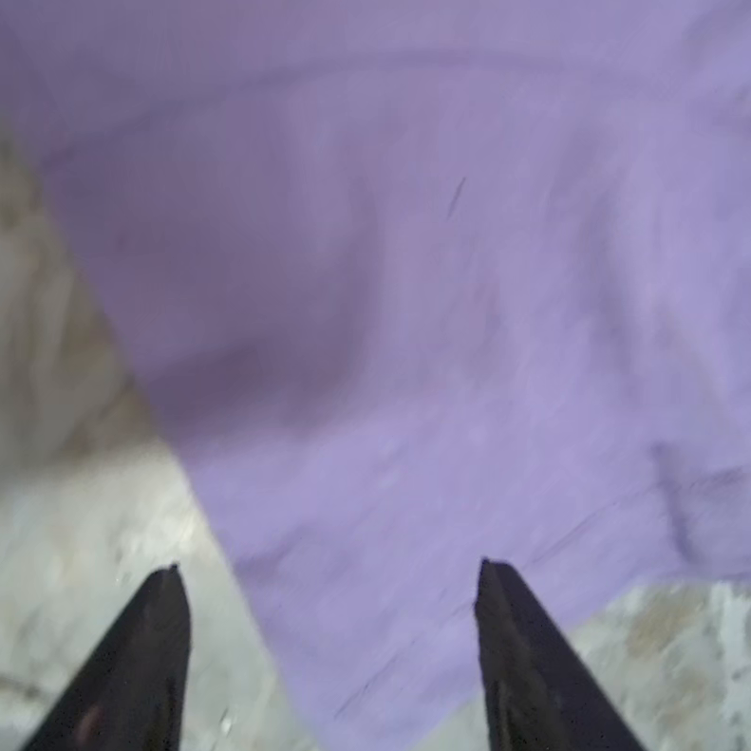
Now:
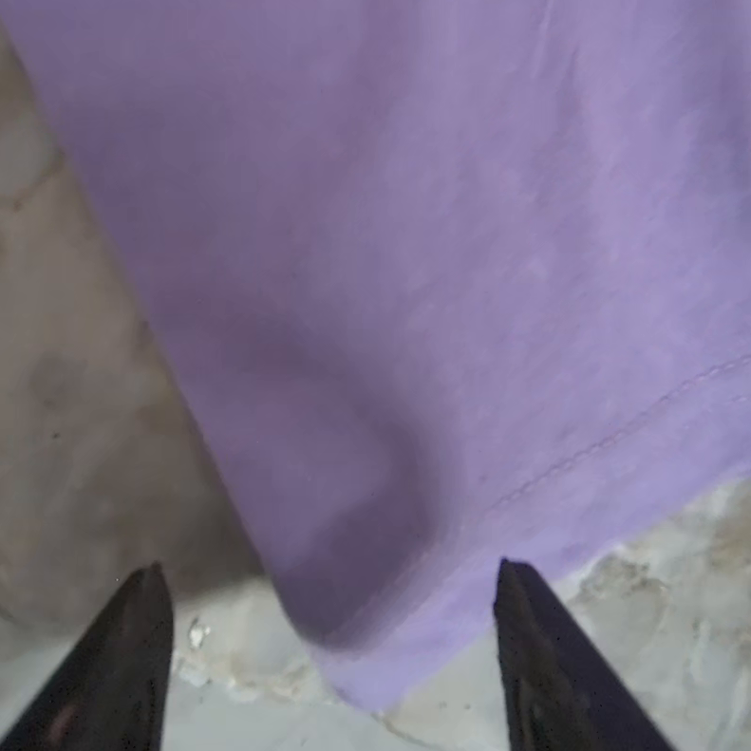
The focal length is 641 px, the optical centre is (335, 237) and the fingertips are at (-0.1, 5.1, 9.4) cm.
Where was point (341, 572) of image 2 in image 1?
[335, 671]
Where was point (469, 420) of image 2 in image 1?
[429, 550]
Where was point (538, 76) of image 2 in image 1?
[470, 301]
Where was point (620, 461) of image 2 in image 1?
[549, 576]
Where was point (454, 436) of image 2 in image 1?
[418, 563]
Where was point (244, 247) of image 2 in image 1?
[259, 431]
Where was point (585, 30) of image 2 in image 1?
[502, 268]
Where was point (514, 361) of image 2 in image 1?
[462, 504]
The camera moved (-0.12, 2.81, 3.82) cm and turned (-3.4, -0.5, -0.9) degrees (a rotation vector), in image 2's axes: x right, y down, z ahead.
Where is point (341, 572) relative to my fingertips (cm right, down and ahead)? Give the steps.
Match in image 1: (335, 671)
Lens distortion: small, but non-square pixels can throw off triangulation
Depth ≈ 10.8 cm
Right of the camera ≈ 0.1 cm
Down from the camera ≈ 5.3 cm
Offset = (right, down, depth) - fingertips = (0.1, 5.3, 10.8) - (-0.1, 5.1, 9.4) = (0.2, 0.2, 1.4) cm
Would closing now pinch that exact spot? maybe
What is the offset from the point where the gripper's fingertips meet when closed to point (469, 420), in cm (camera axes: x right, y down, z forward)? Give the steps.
Match in image 1: (429, 550)
Lens distortion: small, but non-square pixels can throw off triangulation
Depth ≈ 10.7 cm
Right of the camera ≈ 2.2 cm
Down from the camera ≈ 2.8 cm
Offset = (right, down, depth) - fingertips = (2.2, 2.8, 10.7) - (-0.1, 5.1, 9.4) = (2.3, -2.3, 1.3) cm
Would closing now pinch that exact spot? no
